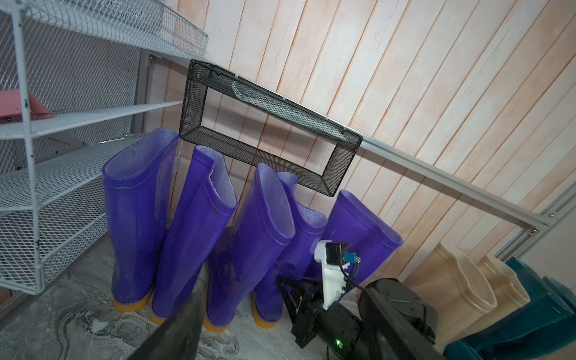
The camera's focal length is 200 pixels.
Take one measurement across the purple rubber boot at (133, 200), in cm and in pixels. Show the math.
True size: about 27.0 cm
Edge pixels: (119, 310), (142, 138)
Size in the image = sqrt((142 - 119)^2 + (310 - 138)^2) = 174 px
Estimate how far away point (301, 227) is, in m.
0.280
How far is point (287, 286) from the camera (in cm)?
33.6
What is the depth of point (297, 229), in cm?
28.3
